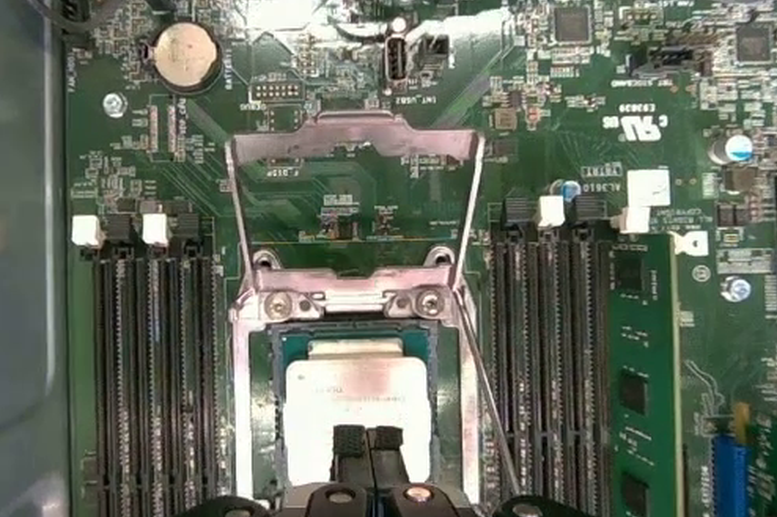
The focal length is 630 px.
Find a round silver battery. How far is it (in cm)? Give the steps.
Position in the image: (187, 58)
Opposite edges: (162, 27), (210, 87)
Span in the image = √((210 − 162)² + (87 − 27)²) = 77 px
Actual span ≈ 2.3 cm
Depth = focal length × actual span / span in the image = 630 × 2.3 / 77 = 18.8 cm
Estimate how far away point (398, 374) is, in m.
0.186
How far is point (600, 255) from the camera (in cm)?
18.9
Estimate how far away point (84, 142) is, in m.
0.198
